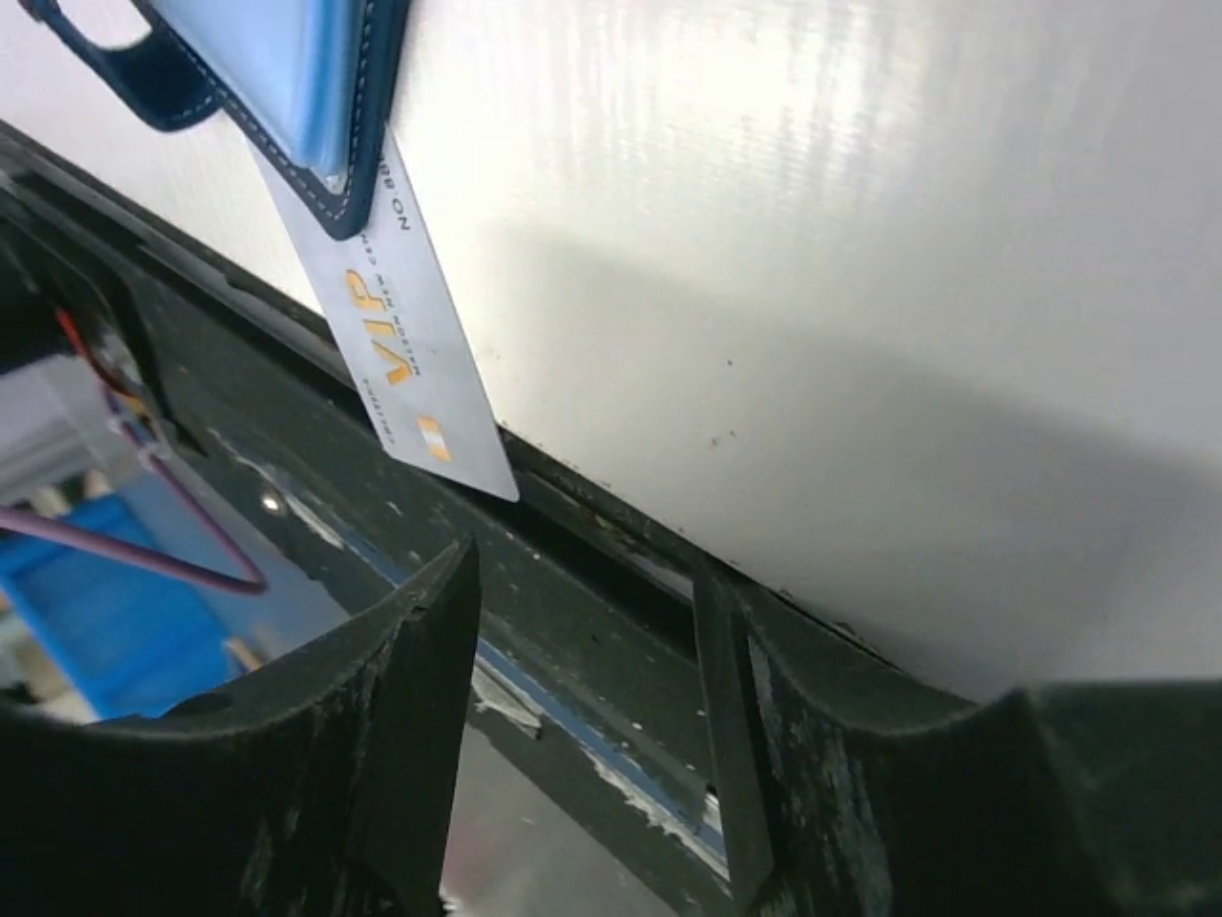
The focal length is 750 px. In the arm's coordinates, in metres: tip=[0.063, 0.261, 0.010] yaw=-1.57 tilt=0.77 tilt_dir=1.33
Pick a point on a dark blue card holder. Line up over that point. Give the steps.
Dark blue card holder: at (298, 71)
Spot straight below the gripper: (613, 539)
Offset right in the picture ≈ -0.041 m
Offset up in the picture ≈ 0.086 m
Picture right, in the arm's axes = (cos(yaw), sin(yaw)) = (cos(-1.57), sin(-1.57)) = (0.001, -1.000)
Picture up, in the arm's axes = (-sin(yaw), cos(yaw)) = (1.000, 0.001)
Move = offset right × picture right + offset up × picture up = -0.041 × (0.001, -1.000) + 0.086 × (1.000, 0.001) = (0.086, 0.041) m
Goal = tip + move = (0.063, 0.261) + (0.086, 0.041) = (0.149, 0.302) m
Distance to move = √(0.086² + 0.041²) = 0.095 m
Lined up already (within 0.02 m)? 0.095 ≥ 0.02, so no
